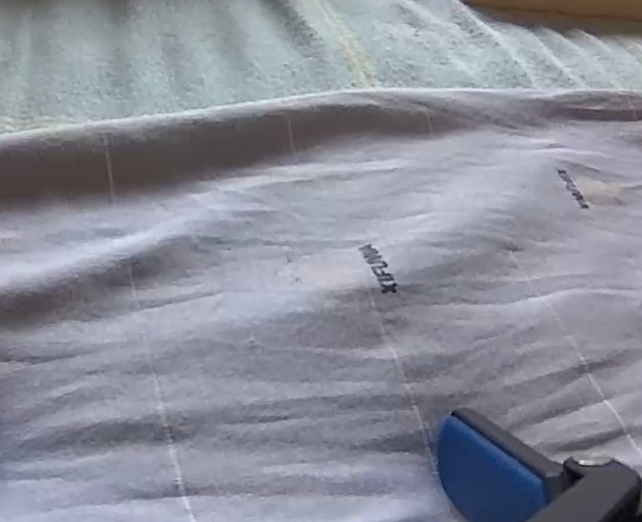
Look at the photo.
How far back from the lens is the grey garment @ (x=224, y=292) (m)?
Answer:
Somewhere near 0.177 meters.
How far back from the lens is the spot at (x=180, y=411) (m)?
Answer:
Somewhere near 0.148 meters.
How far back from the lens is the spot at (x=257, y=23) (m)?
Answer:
Somewhere near 0.286 meters.
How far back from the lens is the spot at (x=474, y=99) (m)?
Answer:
Somewhere near 0.255 meters.
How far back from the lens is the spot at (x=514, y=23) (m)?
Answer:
Somewhere near 0.326 meters.
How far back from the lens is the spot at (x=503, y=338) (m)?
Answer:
Somewhere near 0.174 meters.
